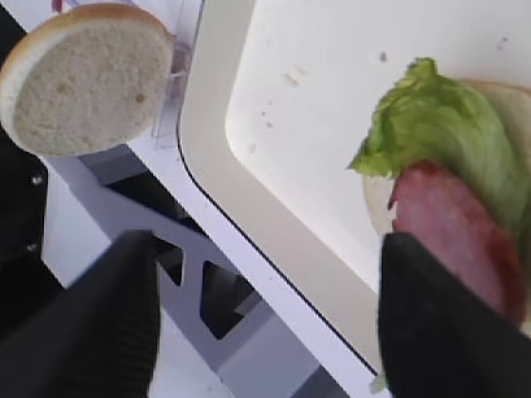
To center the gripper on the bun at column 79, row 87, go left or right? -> Left
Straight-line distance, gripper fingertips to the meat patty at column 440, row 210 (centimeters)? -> Around 9.8 cm
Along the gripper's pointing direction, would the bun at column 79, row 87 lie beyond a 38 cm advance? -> No
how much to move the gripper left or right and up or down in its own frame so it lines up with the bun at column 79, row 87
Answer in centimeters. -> Left 9.3 cm / down 3.3 cm
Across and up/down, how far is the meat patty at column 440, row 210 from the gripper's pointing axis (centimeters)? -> Right 5.5 cm / down 3.0 cm
